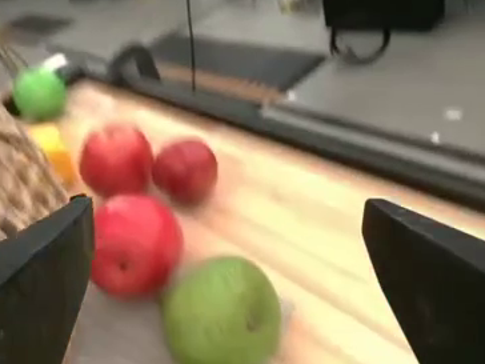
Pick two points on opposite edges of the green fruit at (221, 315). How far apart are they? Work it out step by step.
Physical size ≈ 7.5 cm
Edge pixels: (163, 315), (281, 315)
Size in pixels = 281 - 163 = 118 px
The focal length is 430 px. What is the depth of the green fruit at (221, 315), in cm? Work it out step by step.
Depth = focal length * physical size / size in pixels = 430 * 7.5 / 118 = 27.3 cm
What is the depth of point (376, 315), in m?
0.284
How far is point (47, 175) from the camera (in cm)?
32.4
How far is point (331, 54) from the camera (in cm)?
227.7
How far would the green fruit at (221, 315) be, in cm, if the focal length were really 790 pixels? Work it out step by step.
Depth = focal length * physical size / size in pixels = 790 * 7.5 / 118 = 50.2 cm
